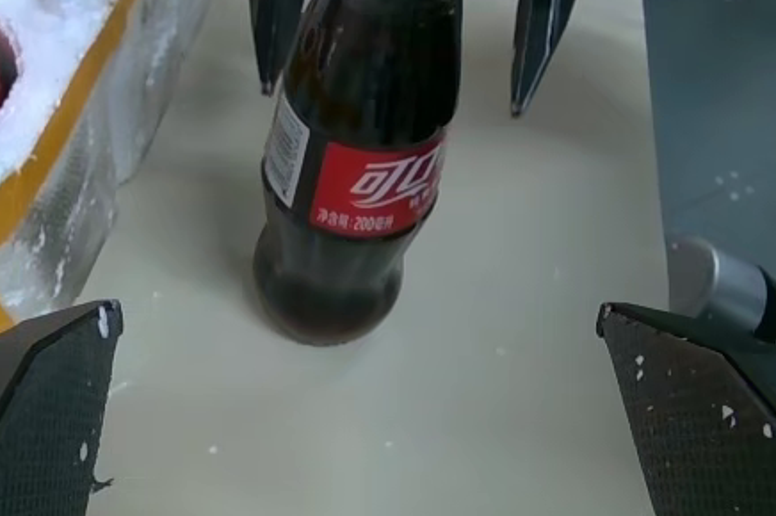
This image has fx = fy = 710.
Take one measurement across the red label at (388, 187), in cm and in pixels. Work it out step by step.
True span ~ 3.6 cm
Opposite edges: (315, 193), (438, 183)
Span in pixels = sqrt((438 - 315)**2 + (193 - 183)**2) = 123 px
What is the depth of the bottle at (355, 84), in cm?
18.0
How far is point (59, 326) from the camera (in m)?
0.084
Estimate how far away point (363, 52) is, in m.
0.163
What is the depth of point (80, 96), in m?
0.190
